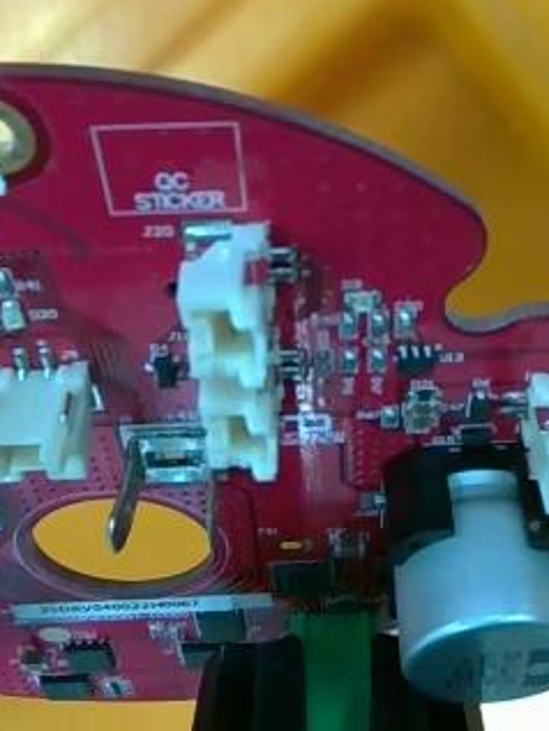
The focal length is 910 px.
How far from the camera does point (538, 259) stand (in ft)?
0.72

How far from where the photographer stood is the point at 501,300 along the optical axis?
8.80 inches

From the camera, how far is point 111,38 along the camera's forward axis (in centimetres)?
21.2

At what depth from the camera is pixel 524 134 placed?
8.19 inches

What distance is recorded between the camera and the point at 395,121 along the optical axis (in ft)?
0.69

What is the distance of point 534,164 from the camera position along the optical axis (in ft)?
0.69

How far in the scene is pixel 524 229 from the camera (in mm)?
217
